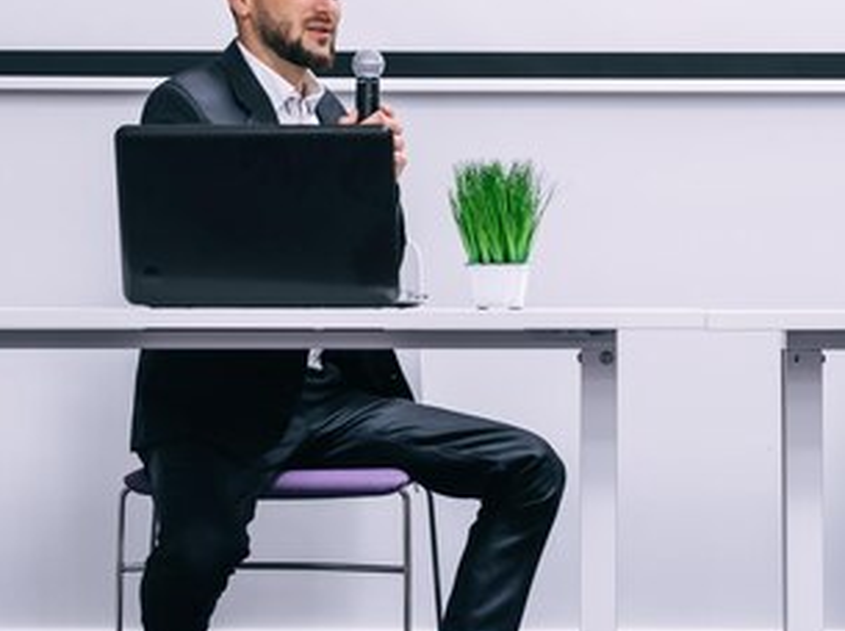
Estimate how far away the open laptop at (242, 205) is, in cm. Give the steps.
Opposite edges: (117, 216), (403, 216)
Actual size ≈ 37.0 cm
Apparent size = 403 − 117 = 286 px
Focal length ≈ 1780 px
Depth = focal length × actual size / apparent size = 1780 × 37.0 / 286 = 230.3 cm
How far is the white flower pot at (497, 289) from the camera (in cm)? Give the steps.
Opposite edges: (469, 283), (529, 283)
Actual size ≈ 8.4 cm
Apparent size = 529 − 469 = 60 px
Depth = focal length × actual size / apparent size = 1780 × 8.4 / 60 = 249.2 cm
